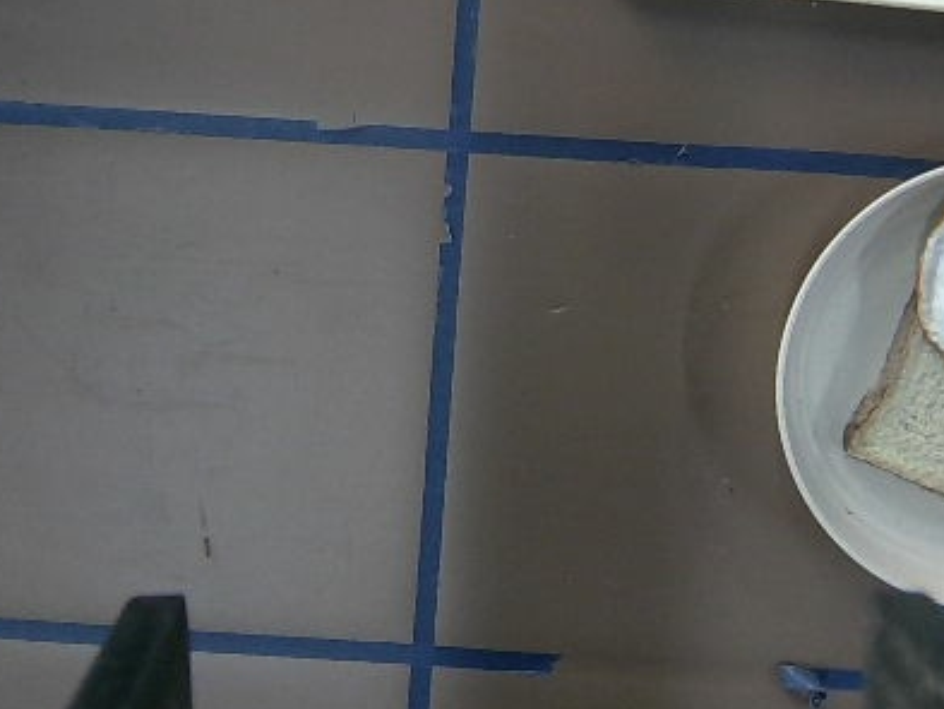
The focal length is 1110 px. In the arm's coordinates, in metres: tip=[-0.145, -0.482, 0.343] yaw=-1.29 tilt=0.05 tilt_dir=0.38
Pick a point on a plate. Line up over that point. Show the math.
Plate: at (913, 537)
Spot straight below the gripper: (463, 306)
Error right in the picture ~ 0.203 m
Error up in the picture ~ -0.104 m
Picture right, in the arm's axes = (cos(yaw), sin(yaw)) = (cos(-1.29), sin(-1.29)) = (0.277, -0.961)
Picture up, in the arm's axes = (-sin(yaw), cos(yaw)) = (0.961, 0.277)
Move = error right * picture right + error up * picture up = 0.203 * (0.277, -0.961) + (-0.104) * (0.961, 0.277) = (-0.044, -0.224) m
Target = tip + move = (-0.145, -0.482) + (-0.044, -0.224) = (-0.189, -0.706) m
Length of the move = sqrt((-0.044)**2 + (-0.224)**2) = 0.228 m
Lined up to begin with (within 0.02 m)? 0.228 >= 0.02, so no
